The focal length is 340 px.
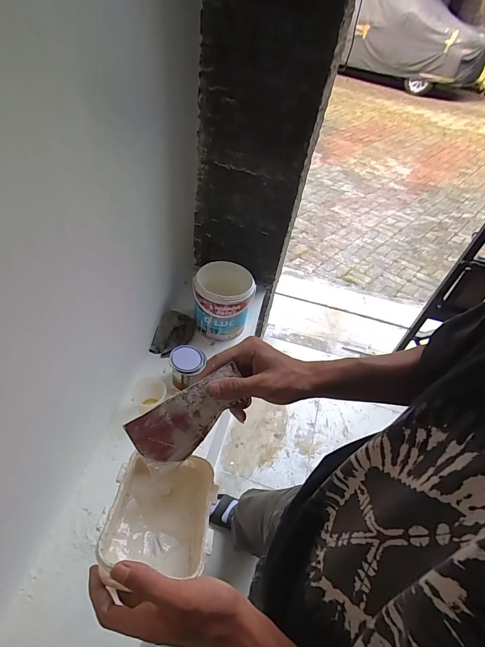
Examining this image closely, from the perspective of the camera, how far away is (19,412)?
2.516 feet

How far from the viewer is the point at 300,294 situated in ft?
8.320

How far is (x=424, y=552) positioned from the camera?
0.699 ft

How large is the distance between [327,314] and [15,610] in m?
2.120

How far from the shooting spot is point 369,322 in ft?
7.918

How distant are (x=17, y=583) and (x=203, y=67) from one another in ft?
4.066

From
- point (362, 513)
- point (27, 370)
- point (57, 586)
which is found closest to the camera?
point (362, 513)

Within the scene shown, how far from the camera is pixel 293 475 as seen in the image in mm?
1398

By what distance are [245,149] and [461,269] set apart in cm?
112.7

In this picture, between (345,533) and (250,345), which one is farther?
(250,345)

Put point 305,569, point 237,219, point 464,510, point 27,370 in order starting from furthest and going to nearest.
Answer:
point 237,219 → point 27,370 → point 305,569 → point 464,510

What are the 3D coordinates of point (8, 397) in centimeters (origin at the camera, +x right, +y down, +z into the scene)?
(-58.2, 18.4, 77.0)

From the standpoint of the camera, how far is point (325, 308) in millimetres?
2389

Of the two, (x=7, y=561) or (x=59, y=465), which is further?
(x=59, y=465)

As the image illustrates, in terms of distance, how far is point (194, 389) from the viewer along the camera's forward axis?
334mm

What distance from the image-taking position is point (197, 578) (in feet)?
0.842

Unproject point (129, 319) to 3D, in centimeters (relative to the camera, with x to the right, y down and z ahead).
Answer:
(-38.1, -0.8, 109.9)

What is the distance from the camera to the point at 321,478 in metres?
0.431

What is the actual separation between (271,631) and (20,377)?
0.815m

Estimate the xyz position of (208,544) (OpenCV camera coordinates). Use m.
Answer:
(-0.032, 0.209, 0.294)

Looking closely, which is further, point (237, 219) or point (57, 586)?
point (237, 219)

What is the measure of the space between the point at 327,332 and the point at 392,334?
1.597ft

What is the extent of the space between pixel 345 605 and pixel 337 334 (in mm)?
1941
